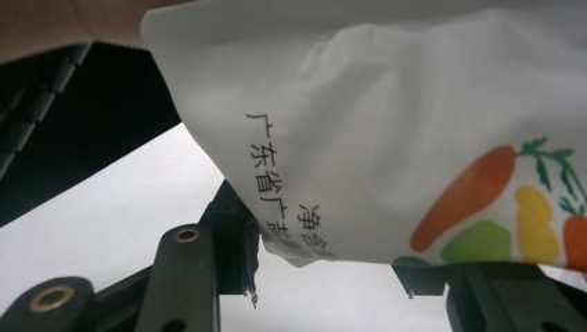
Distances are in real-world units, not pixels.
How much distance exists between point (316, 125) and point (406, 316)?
16.5 cm

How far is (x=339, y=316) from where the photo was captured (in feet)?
0.608

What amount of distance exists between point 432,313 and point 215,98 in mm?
181

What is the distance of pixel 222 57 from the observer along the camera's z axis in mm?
66

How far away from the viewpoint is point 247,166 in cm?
7.0

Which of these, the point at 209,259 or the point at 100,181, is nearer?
the point at 209,259

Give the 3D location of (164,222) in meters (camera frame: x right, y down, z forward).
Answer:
(-0.125, 0.055, 0.292)

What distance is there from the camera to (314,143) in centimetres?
6.4

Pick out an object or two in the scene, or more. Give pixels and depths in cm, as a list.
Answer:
- white bag (388, 139): 5.9 cm

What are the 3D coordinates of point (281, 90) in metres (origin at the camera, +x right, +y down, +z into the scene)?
(-0.002, -0.016, 0.064)

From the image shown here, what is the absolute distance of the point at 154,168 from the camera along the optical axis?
393 mm

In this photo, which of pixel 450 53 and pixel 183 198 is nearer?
pixel 450 53

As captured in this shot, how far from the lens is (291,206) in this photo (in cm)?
7.0

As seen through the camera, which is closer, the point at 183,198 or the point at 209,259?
the point at 209,259

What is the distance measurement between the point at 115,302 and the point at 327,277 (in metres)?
0.168

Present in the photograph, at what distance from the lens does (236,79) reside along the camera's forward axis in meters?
0.066

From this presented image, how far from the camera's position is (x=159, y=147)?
44.9 cm
